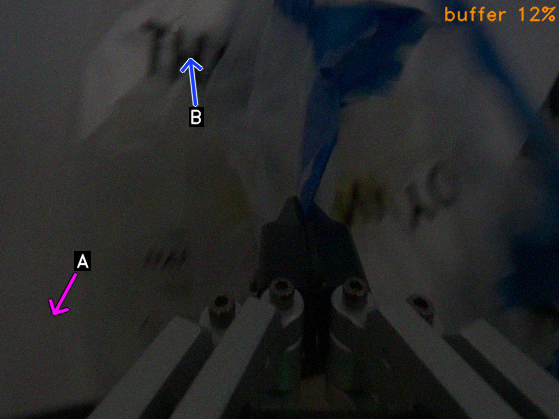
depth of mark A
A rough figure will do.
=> About 36 cm
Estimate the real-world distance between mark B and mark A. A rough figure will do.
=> About 29 cm
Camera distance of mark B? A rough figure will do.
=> About 26 cm
